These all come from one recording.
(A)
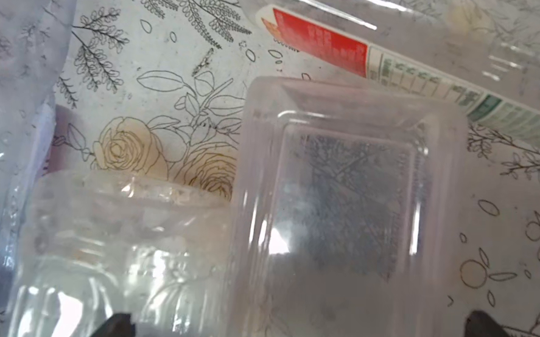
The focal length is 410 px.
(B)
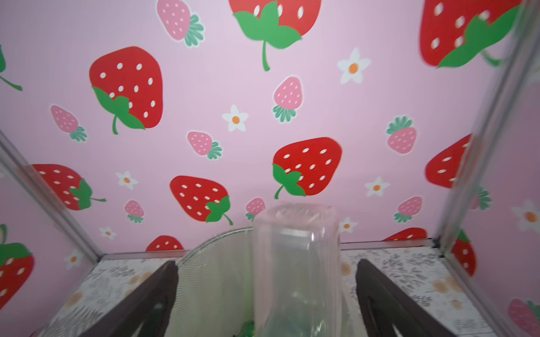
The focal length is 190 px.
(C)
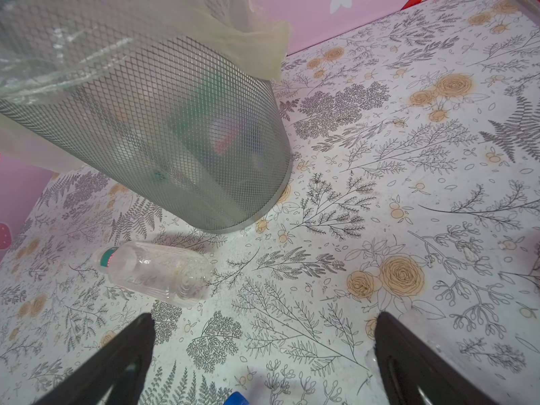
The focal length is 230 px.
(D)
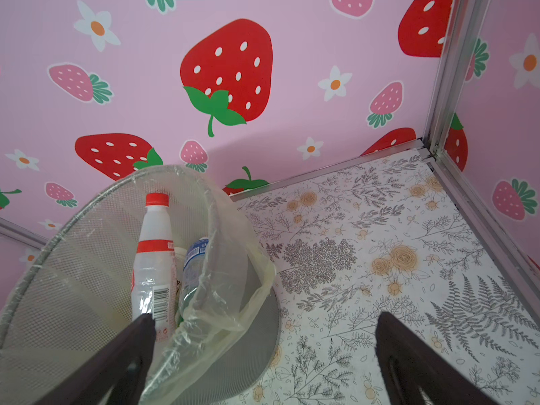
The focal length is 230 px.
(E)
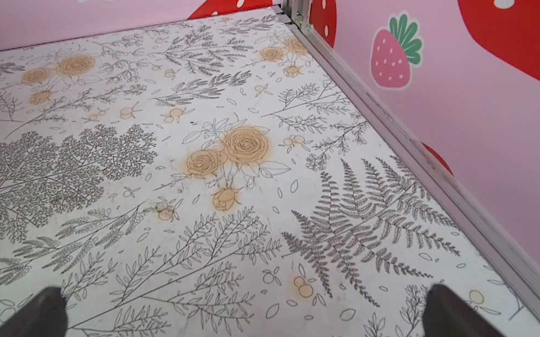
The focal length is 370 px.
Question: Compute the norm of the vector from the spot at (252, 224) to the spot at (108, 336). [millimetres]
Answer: 110 millimetres

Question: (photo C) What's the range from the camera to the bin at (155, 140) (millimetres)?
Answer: 183 millimetres

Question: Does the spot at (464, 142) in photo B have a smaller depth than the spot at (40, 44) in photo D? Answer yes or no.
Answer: No

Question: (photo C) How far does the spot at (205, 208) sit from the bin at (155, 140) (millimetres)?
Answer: 109 millimetres

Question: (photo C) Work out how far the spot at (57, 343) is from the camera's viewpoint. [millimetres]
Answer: 363 millimetres

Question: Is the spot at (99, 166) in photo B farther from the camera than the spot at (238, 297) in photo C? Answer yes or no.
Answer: Yes

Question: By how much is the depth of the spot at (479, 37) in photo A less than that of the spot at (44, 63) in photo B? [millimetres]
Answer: 334 millimetres

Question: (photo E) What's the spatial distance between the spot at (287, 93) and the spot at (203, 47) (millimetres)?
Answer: 124 millimetres

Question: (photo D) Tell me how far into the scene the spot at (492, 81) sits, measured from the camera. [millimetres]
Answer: 367 millimetres

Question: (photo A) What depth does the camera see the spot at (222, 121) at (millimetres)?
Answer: 168 millimetres

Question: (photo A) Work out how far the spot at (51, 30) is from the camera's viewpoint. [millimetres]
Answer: 168 millimetres

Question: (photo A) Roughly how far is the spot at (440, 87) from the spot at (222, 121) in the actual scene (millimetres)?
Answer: 89 millimetres

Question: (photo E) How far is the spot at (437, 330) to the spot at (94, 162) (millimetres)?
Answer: 282 millimetres

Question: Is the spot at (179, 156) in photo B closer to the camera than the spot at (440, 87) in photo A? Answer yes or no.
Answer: No

